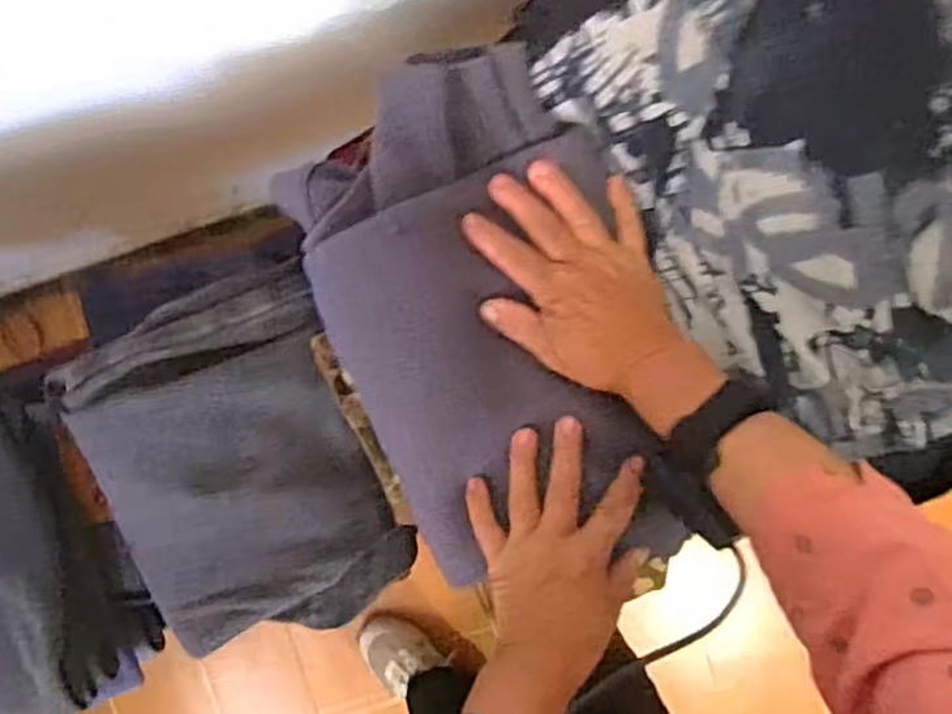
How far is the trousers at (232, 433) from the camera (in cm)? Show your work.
Endpoints: (191, 292), (335, 628)
Actual span ~ 26.6 cm
Span in pixels = sqrt((335 - 191)**2 + (628 - 292)**2) = 366 px
Focal length ~ 790 px
Depth = focal length * actual span / span in pixels = 790 * 26.6 / 366 = 57.4 cm
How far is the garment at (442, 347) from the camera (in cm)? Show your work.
Endpoints: (390, 78), (593, 506)
Actual span ~ 31.6 cm
Span in pixels = sqrt((593 - 390)**2 + (506 - 78)**2) = 474 px
Depth = focal length * actual span / span in pixels = 790 * 31.6 / 474 = 52.7 cm
